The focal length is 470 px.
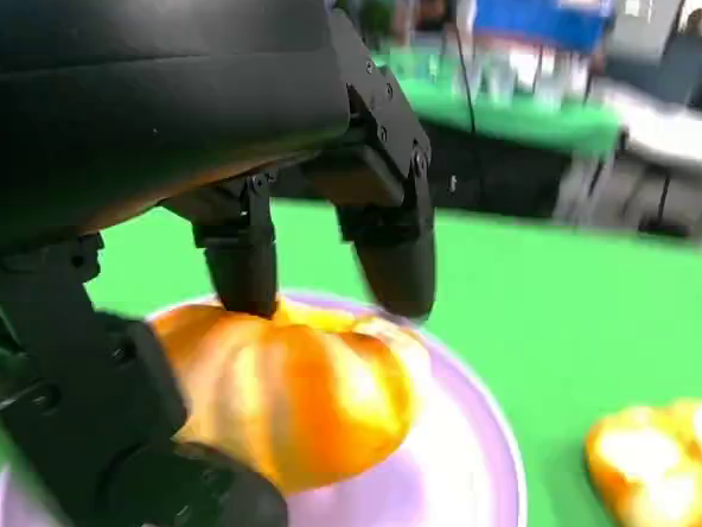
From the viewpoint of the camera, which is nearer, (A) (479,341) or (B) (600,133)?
(A) (479,341)

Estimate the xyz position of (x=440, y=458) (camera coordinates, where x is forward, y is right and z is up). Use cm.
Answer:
(21.1, 4.1, -8.9)

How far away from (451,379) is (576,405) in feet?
0.27

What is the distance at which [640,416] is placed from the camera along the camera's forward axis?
224 millimetres

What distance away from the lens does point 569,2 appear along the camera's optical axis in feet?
2.74

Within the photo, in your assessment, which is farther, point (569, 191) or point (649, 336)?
point (569, 191)

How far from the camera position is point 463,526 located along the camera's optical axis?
0.599ft

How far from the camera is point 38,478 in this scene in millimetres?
70

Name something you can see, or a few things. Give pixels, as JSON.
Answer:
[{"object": "bread", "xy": [293, 388]}]

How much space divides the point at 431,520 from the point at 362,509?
1.09 inches

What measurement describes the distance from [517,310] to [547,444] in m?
0.13

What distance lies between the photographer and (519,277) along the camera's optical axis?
1.312ft

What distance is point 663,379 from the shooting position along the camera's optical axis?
0.29 meters

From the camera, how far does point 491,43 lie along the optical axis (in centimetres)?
91.0

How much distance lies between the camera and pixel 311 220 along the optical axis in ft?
1.49

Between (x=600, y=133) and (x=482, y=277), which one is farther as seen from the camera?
(x=600, y=133)

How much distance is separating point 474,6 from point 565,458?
0.92 m

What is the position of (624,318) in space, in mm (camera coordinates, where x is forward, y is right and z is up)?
(358, 213, -43)
